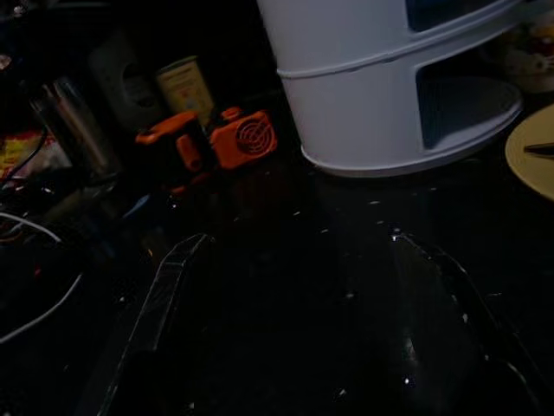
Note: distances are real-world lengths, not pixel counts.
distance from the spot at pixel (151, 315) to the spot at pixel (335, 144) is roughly 297 millimeters
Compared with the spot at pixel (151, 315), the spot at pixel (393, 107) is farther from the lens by 225 millimeters.
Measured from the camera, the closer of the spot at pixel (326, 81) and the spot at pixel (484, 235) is the spot at pixel (484, 235).
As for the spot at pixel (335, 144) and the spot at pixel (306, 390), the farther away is the spot at pixel (335, 144).
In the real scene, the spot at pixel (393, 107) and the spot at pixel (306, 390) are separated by 224 millimeters, point to point.
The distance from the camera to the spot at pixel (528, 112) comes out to 346 millimeters.
